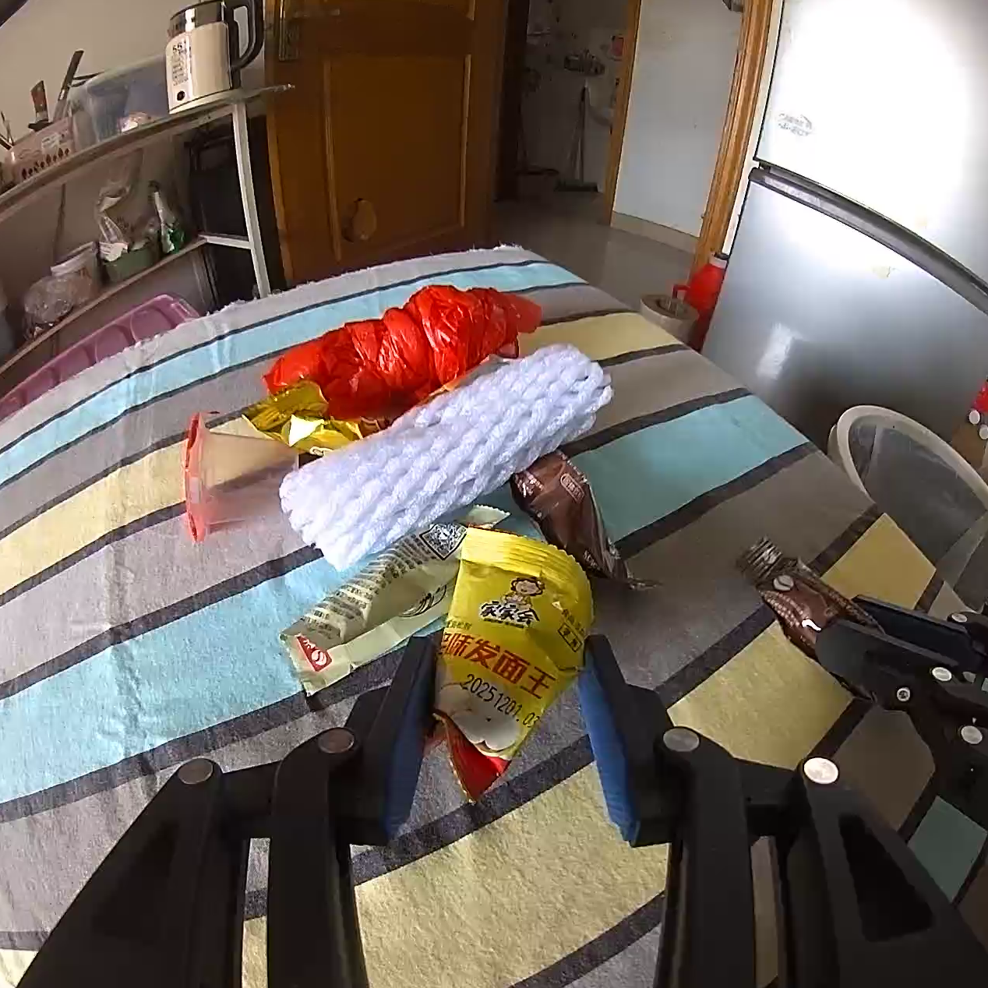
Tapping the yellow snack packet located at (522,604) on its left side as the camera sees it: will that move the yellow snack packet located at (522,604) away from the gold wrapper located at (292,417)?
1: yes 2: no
1
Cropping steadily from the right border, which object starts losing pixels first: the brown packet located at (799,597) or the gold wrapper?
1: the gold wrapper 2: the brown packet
2
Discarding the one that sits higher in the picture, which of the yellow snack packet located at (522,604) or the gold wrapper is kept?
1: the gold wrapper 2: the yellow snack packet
2
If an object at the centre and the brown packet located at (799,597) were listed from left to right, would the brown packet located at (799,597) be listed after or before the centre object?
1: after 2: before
1
